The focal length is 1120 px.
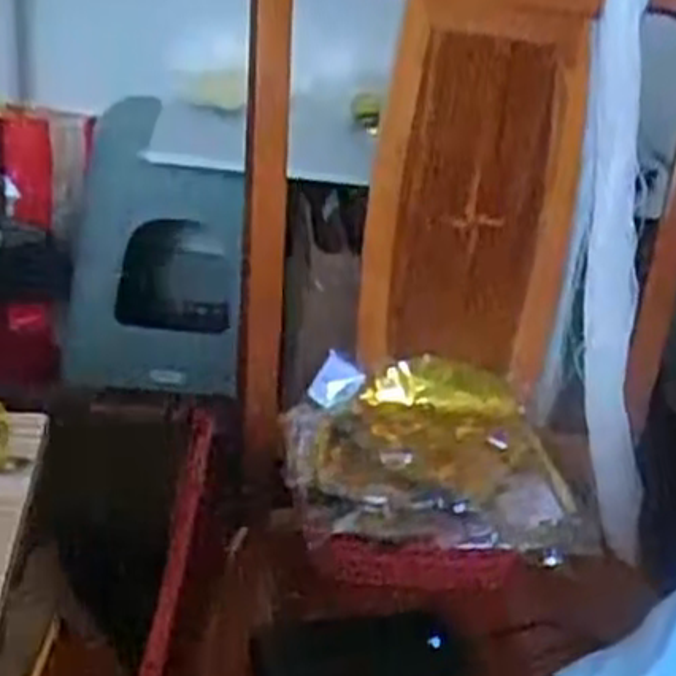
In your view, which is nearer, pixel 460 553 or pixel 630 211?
pixel 460 553

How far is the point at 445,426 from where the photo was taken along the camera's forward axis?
1043mm

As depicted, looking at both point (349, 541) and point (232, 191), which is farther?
point (232, 191)

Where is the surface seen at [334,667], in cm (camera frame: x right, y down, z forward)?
(-0.3, 25.5, 86.5)

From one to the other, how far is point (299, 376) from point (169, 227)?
0.393 metres

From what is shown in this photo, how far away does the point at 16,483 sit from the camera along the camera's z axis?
45.2 centimetres

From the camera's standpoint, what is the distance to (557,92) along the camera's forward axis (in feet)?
3.721

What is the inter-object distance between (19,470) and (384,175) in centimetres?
79.4

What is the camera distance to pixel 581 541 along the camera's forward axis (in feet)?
3.047

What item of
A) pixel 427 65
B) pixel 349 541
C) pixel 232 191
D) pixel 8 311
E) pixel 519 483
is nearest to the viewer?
pixel 349 541

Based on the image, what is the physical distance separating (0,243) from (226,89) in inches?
26.93

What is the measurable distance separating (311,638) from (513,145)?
19.91 inches

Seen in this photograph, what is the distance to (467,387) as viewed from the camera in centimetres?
111.5

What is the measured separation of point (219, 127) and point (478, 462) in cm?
121.7

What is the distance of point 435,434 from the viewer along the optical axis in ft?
3.368

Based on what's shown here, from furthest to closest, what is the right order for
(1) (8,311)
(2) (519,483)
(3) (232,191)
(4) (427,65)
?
(1) (8,311) > (3) (232,191) > (4) (427,65) > (2) (519,483)

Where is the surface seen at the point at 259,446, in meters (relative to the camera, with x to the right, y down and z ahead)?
(-0.074, 0.102, 1.058)

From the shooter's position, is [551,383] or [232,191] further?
[232,191]

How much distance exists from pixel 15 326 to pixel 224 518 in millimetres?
1688

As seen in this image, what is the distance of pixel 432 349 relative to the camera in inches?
46.14

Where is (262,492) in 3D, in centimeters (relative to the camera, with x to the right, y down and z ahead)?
(-7.3, 14.9, 108.3)

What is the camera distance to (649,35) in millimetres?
1124

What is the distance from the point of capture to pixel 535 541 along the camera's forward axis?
918mm
